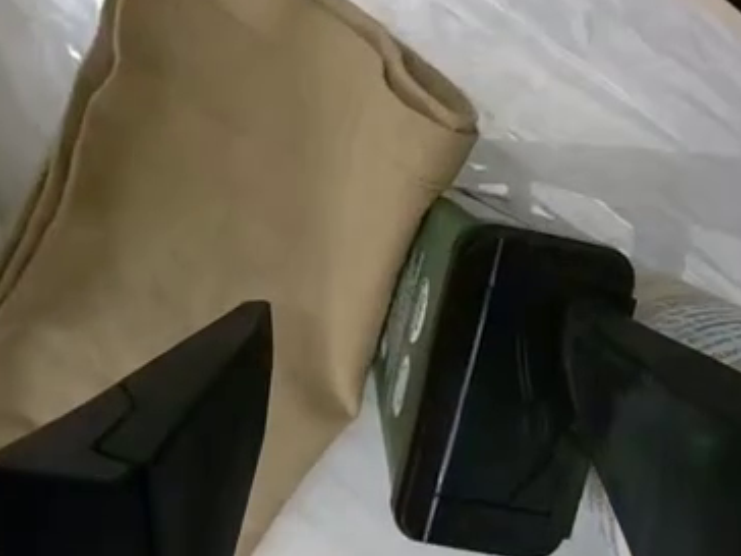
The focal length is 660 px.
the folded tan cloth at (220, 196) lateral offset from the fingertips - Left by 50 millimetres
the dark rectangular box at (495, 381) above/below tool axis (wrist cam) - Down by 11 millimetres
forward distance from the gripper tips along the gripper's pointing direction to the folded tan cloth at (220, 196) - 74 millimetres
